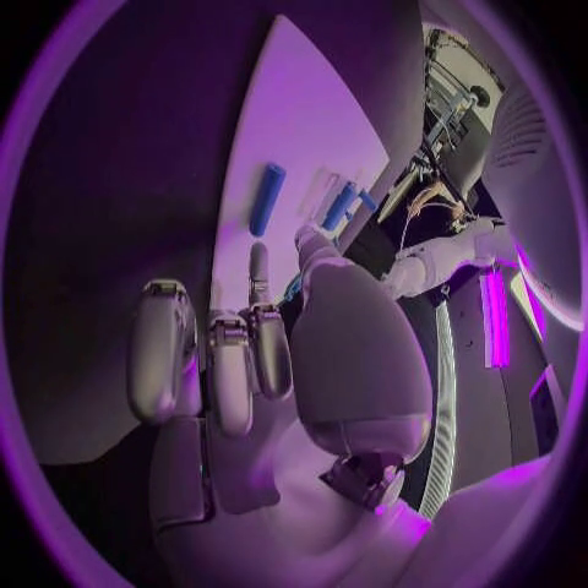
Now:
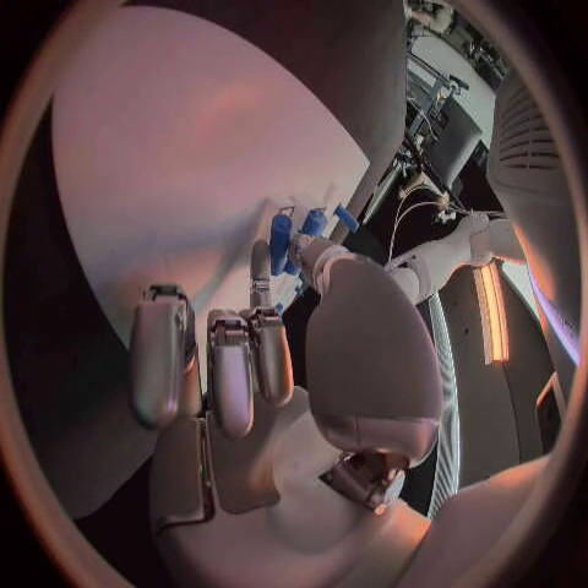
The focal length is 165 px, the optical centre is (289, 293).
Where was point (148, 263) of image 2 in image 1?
[256, 172]
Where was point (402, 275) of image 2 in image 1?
[410, 264]
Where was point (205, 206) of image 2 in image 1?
[294, 151]
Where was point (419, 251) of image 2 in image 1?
[428, 245]
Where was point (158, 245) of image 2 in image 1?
[266, 163]
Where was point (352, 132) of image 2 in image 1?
[379, 131]
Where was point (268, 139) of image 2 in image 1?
[332, 123]
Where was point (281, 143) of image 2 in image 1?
[337, 128]
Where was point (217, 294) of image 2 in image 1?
[275, 226]
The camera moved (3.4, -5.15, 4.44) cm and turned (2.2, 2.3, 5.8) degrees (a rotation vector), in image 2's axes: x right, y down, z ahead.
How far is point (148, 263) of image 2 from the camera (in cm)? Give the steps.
Match in image 1: (256, 172)
Lens distortion: too large to triangulate
Depth ≈ 6.4 cm
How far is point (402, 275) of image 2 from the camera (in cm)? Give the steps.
Match in image 1: (410, 264)
Lens distortion: too large to triangulate
Depth ≈ 33.9 cm
